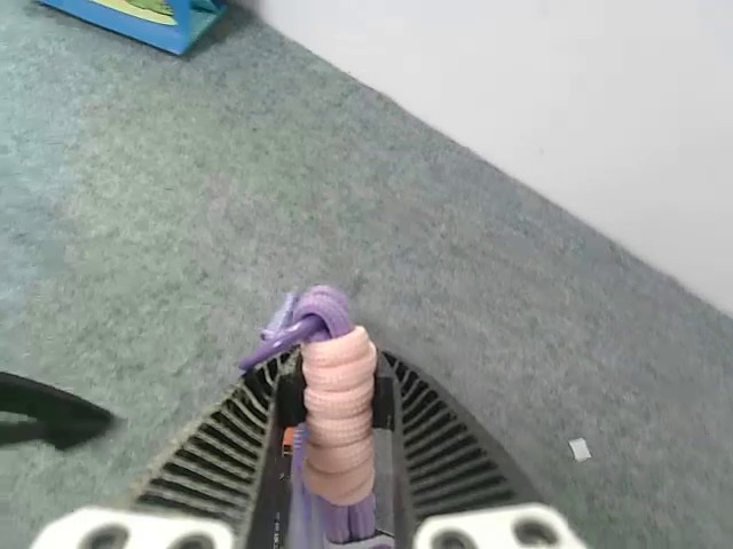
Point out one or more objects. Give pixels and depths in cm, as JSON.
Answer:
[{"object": "white wall", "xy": [550, 103], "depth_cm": 45.5}]

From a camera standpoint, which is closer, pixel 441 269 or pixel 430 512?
pixel 430 512

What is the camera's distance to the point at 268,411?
0.112 metres

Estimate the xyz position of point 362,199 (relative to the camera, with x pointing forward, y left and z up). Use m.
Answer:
(0.481, -0.002, 0.065)

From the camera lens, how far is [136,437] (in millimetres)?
354

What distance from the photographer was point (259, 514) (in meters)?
0.085

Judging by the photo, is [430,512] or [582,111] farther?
[582,111]

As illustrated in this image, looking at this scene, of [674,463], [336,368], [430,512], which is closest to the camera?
[430,512]

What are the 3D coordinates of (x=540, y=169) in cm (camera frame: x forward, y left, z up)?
(49.6, -17.1, 9.5)

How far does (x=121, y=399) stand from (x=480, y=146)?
15.32 inches

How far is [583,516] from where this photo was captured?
0.348m

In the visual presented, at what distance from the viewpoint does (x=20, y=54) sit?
21.66 inches

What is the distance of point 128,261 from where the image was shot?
1.406 feet

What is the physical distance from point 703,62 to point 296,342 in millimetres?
383

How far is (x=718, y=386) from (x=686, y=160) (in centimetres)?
17.9

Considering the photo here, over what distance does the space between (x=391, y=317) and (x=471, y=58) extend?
0.813 ft

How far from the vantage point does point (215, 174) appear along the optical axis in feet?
1.590

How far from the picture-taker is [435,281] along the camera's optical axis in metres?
0.439
